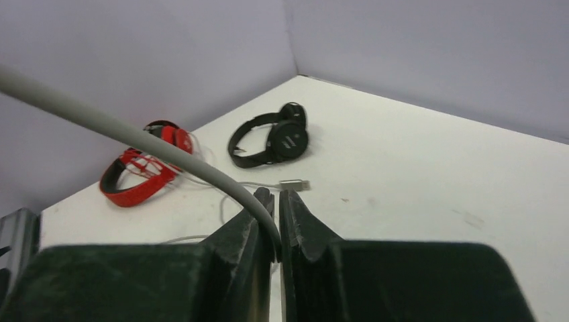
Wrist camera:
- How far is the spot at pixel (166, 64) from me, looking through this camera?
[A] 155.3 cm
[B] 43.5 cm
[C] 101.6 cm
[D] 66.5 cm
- D
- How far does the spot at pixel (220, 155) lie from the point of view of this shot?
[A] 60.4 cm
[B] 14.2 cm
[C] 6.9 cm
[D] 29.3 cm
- A
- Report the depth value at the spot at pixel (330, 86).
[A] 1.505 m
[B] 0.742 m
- B
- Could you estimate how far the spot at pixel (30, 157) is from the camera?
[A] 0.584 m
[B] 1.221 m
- A
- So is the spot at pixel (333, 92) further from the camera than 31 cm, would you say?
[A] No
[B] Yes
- B
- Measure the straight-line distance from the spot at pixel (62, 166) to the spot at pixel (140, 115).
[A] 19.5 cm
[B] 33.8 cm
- A
